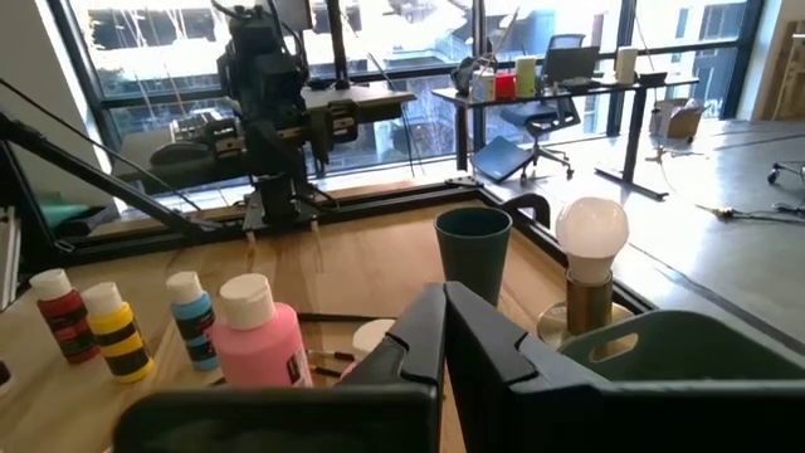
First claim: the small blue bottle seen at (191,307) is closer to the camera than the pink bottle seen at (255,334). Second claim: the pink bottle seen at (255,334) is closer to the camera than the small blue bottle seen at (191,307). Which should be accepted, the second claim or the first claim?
The second claim

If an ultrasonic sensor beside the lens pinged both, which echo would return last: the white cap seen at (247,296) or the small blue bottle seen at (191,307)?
The small blue bottle

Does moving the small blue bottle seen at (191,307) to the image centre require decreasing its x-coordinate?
No

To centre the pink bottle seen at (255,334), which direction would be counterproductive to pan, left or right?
Right

